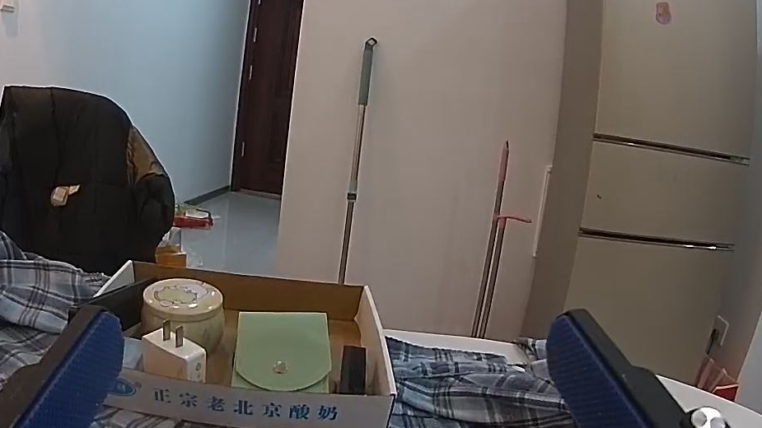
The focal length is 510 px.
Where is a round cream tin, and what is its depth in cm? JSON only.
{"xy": [183, 307], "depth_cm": 38.6}
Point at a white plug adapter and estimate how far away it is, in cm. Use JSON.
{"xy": [173, 354], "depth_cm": 31.5}
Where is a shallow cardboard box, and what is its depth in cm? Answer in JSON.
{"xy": [251, 410], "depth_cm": 30.8}
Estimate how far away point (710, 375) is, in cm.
121.2
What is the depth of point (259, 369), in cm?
34.2
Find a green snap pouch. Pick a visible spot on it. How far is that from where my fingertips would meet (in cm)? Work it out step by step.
Where the fingertips would meet: pixel (335, 304), depth ≈ 12.9 cm
Green snap pouch: pixel (282, 352), depth ≈ 35.7 cm
Forward = object depth - fingertip depth = 35.7 - 12.9 = 22.8 cm
Right of the fingertips ≈ -3.7 cm
Down from the fingertips ≈ 10.3 cm
Distance = √(forward² + right² + down²) = √(22.8² + (-3.7)² + 10.3²) = 25.3 cm
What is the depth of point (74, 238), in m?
1.421
